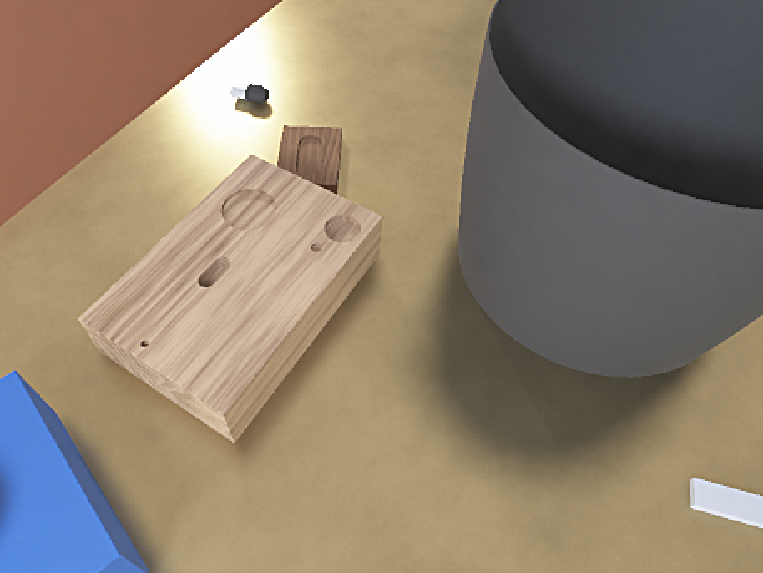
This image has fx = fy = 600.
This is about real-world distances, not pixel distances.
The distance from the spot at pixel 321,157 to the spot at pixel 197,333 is 199mm.
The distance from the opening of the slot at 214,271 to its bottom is 11mm.
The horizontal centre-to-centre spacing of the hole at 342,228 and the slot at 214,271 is 90mm.
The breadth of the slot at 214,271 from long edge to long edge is 11mm.
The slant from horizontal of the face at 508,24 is 89°.
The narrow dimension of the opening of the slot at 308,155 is 19mm.
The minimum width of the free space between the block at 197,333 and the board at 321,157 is 9mm.
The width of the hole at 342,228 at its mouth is 25mm.
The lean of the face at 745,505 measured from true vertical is 90°.
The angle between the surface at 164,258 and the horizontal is 0°.
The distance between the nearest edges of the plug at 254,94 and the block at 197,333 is 108mm.
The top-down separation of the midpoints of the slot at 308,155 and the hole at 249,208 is 95mm.
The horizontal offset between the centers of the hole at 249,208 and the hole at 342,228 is 67mm.
